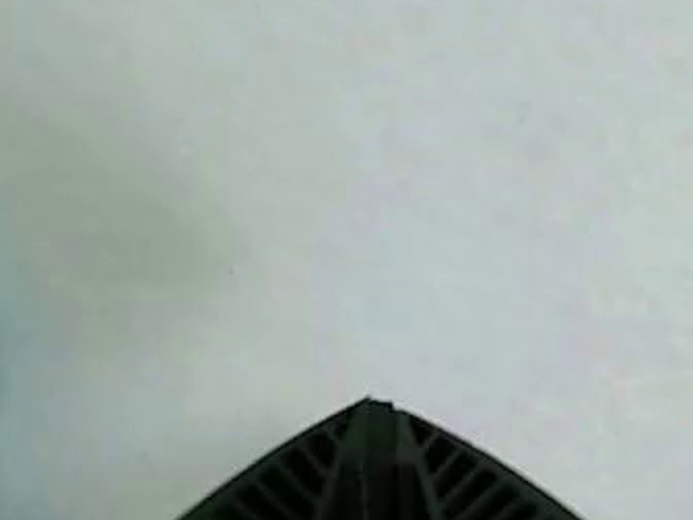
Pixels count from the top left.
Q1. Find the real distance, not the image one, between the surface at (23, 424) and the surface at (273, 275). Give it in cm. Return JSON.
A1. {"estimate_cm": 5.7}

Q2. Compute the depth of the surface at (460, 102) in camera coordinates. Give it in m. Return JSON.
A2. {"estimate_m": 0.152}

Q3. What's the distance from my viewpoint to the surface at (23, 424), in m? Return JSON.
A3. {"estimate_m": 0.181}

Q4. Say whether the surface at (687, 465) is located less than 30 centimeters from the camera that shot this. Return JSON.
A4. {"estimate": true}

